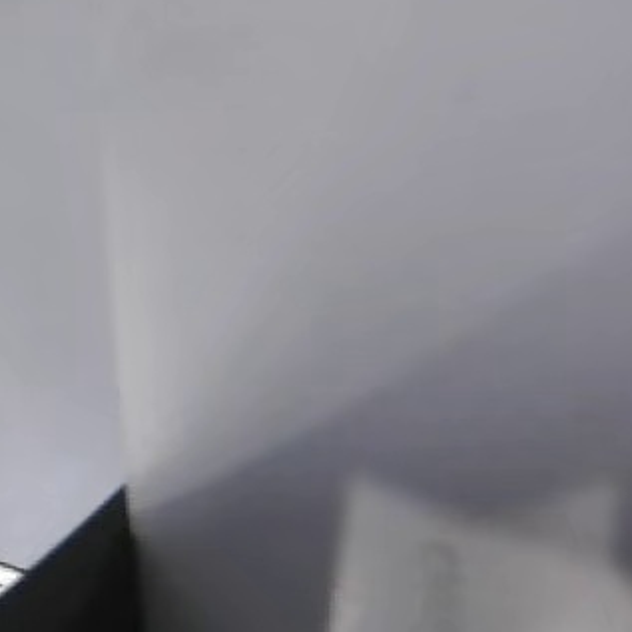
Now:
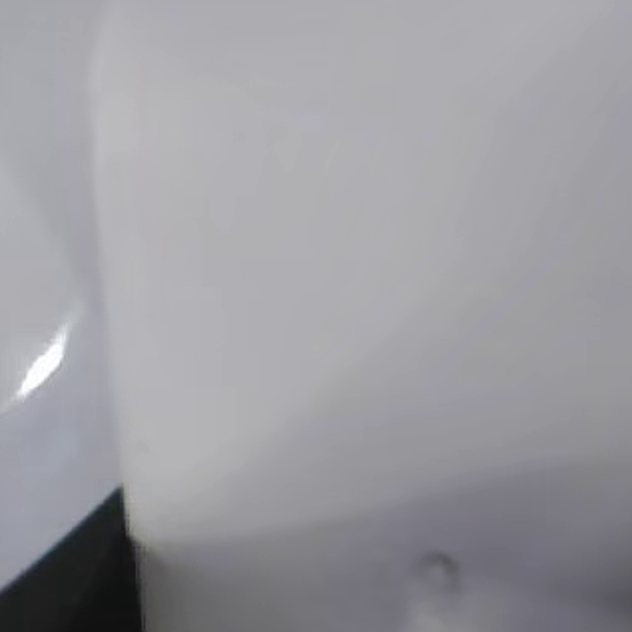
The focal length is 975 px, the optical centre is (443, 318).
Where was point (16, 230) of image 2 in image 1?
out of view
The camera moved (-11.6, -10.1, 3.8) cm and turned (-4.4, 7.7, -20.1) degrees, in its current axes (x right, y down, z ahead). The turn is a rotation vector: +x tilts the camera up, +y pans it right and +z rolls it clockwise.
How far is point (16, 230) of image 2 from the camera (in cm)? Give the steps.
Same point in image 1: out of view, so can't triangulate
Depth by eye: about 13.5 cm
